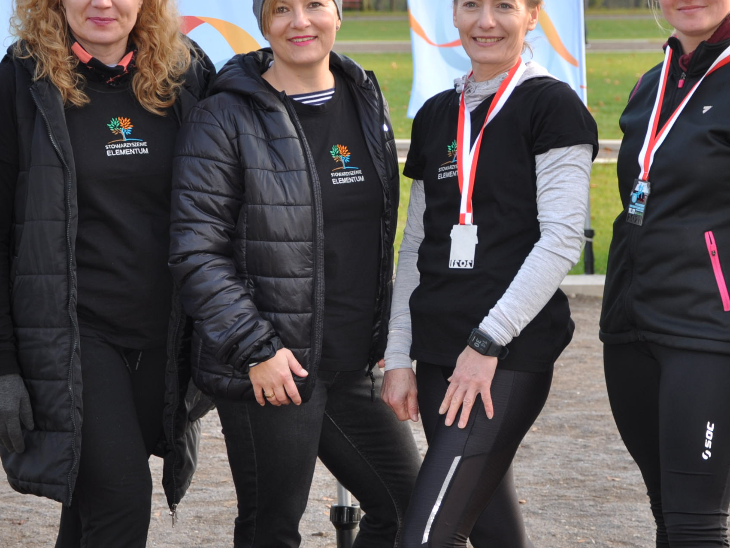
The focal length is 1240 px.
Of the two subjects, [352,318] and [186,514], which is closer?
[352,318]

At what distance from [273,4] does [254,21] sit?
1.32 meters

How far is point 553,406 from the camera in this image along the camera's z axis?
647 cm

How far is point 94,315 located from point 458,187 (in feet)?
3.13

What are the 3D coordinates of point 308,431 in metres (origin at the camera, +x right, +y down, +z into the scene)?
(-0.14, 0.40, 3.14)

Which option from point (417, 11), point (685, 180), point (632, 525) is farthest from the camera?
point (417, 11)

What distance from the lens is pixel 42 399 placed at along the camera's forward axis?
10.1 feet

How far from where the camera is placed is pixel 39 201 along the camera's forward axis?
3011mm

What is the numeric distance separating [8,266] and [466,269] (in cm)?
114

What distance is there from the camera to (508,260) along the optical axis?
9.81 ft

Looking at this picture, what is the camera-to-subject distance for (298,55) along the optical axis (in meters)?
3.07

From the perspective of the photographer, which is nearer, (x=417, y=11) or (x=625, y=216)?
(x=625, y=216)

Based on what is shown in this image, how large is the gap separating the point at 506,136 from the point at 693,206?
476 millimetres

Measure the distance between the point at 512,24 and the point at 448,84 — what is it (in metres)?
6.09

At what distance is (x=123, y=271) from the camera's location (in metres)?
3.09

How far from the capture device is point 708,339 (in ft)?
9.51

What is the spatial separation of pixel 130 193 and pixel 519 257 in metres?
0.98

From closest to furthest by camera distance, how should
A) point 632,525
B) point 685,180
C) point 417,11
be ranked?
1. point 685,180
2. point 632,525
3. point 417,11

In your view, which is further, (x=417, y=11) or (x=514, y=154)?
(x=417, y=11)

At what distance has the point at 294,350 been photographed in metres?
3.05

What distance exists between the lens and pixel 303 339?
3.06 m

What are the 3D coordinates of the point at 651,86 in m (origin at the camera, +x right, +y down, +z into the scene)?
(0.73, -0.48, 3.14)

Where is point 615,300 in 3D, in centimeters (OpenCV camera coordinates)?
(63, 7, 310)
